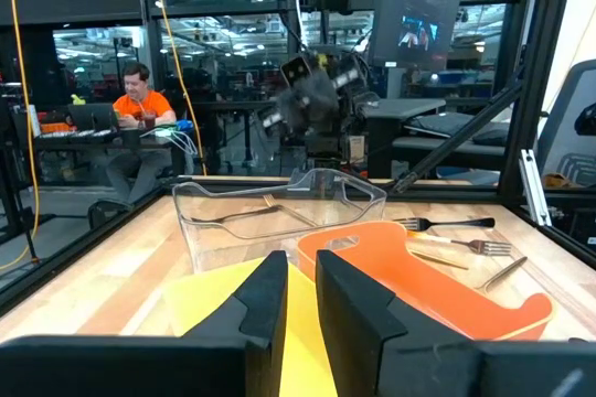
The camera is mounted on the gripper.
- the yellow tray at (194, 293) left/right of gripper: left
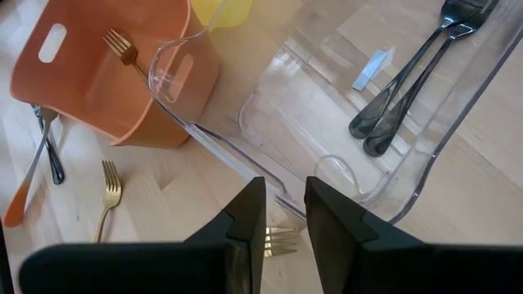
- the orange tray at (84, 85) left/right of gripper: left
